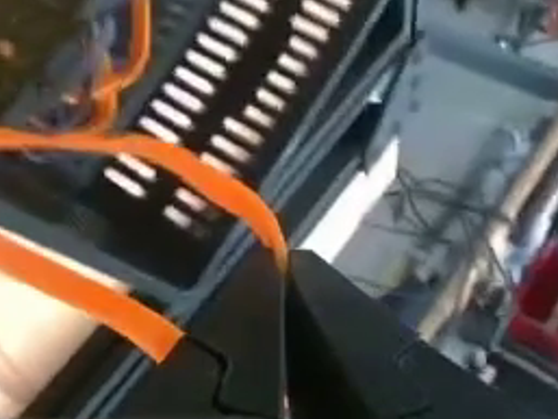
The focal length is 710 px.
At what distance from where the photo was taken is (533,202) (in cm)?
176.3

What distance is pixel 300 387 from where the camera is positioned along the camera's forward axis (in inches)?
3.55

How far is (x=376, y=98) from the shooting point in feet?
1.214

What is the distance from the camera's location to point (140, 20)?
0.679 feet

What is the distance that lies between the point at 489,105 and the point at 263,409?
126.31 inches

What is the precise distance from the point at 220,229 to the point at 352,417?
155 mm

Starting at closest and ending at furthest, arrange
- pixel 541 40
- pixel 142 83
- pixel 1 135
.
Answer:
1. pixel 1 135
2. pixel 142 83
3. pixel 541 40

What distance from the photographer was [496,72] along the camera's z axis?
2.344m

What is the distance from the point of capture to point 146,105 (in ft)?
0.762

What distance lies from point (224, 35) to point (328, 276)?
0.156 metres

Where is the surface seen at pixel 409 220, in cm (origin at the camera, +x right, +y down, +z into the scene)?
(30.3, 2.3, 170.4)

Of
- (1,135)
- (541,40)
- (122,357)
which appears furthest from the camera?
(541,40)

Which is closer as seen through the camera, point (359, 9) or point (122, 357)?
point (359, 9)

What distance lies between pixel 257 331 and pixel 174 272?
13.4 centimetres

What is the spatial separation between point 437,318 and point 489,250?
0.188m

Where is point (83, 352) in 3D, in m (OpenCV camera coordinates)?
(-0.079, 0.058, 0.283)

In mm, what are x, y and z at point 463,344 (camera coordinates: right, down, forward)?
(429, 314, 1726)

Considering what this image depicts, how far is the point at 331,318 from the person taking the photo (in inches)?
3.28

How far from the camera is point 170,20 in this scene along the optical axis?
224 millimetres

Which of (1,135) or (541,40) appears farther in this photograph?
(541,40)

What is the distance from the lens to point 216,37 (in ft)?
0.772

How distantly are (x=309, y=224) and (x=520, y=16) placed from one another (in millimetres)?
2643

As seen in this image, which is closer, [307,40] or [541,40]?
[307,40]
